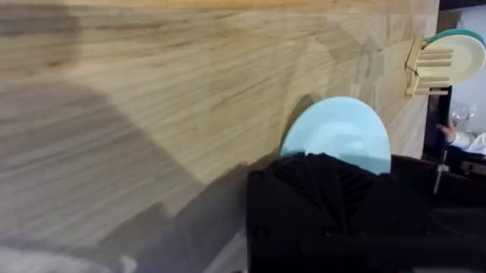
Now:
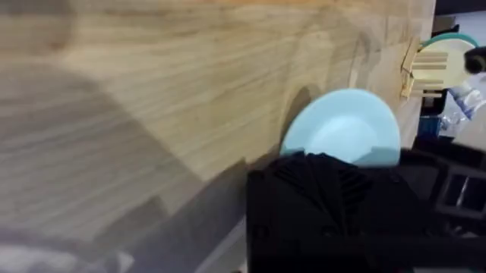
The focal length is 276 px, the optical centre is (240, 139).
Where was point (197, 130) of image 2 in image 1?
[196, 137]
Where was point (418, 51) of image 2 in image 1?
[422, 48]
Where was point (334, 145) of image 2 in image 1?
[335, 148]
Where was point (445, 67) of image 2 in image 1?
[450, 63]
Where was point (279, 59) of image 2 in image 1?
[277, 64]
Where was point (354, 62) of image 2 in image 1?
[357, 62]
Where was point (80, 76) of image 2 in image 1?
[78, 91]
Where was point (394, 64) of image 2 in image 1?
[398, 63]
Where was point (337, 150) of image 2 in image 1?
[339, 152]
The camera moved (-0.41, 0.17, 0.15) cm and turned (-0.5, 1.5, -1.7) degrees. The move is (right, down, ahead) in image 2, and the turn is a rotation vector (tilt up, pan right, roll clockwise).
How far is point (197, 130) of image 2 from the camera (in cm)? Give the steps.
Same point in image 1: (196, 137)
Lens distortion: small
Without the rotation = (196, 137) rotated by (0.5, -1.5, 1.7) degrees = (189, 133)
Shift in x = 189 - 197 = -8 px, too small to triangulate
Estimated depth ≈ 13.1 cm
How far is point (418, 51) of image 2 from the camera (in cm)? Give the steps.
Same point in image 1: (422, 48)
Lens distortion: small
Without the rotation = (422, 48) rotated by (0.5, -1.5, 1.7) degrees = (415, 52)
Shift in x = 415 - 418 = -3 px, too small to triangulate
Estimated depth ≈ 58.5 cm
